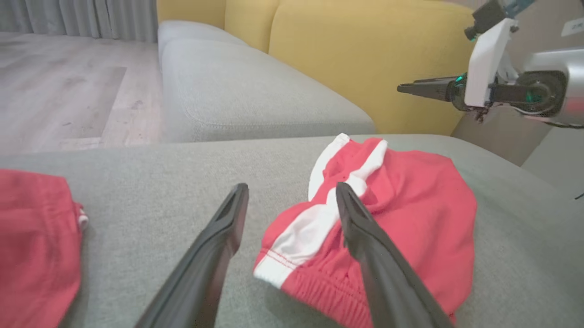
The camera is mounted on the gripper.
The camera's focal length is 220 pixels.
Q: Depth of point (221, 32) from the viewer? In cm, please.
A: Depth: 175.5 centimeters.
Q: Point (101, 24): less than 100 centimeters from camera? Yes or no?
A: No
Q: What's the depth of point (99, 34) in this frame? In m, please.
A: 2.504 meters, roughly.
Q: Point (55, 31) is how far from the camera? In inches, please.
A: Depth: 90.0 inches.
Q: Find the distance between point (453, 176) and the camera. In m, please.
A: It's 0.259 meters away.
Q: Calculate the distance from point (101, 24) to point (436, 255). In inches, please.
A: ~147.6 inches
